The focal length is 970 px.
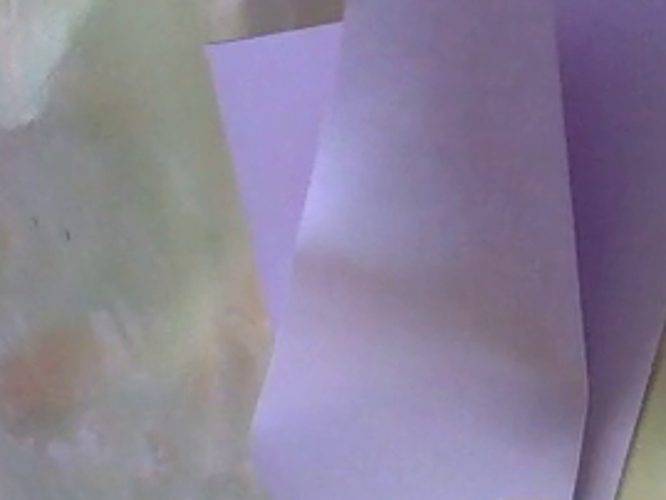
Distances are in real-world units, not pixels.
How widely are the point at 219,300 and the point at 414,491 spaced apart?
0.218ft

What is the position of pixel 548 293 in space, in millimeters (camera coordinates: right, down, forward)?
(22, 4, 95)

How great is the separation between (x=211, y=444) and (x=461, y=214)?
0.107 m

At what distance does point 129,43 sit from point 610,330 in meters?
0.107

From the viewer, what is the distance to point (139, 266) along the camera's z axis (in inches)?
7.67

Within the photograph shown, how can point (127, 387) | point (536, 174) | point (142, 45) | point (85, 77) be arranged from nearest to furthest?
point (536, 174) < point (142, 45) < point (85, 77) < point (127, 387)

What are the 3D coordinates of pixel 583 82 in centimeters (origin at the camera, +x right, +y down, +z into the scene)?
(2.6, -1.8, 9.9)

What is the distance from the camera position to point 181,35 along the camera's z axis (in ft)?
0.525

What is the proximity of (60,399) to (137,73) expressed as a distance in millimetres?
105

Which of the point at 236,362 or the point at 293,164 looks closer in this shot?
the point at 293,164

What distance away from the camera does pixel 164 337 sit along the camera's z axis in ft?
0.638

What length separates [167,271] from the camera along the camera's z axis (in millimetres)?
186

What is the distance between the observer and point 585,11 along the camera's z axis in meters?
0.096

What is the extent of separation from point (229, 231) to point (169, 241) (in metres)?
0.021

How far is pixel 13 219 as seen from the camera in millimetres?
242

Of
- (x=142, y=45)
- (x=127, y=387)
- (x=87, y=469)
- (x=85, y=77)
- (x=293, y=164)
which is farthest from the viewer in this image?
(x=87, y=469)

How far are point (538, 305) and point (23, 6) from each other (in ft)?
0.493

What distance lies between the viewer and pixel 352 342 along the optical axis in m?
0.111

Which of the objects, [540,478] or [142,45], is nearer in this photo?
[540,478]

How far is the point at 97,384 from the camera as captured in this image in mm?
228

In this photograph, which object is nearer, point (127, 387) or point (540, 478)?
point (540, 478)

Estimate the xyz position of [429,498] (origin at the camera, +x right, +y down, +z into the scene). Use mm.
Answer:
(12, 30, 117)

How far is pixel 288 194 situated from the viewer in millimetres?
145
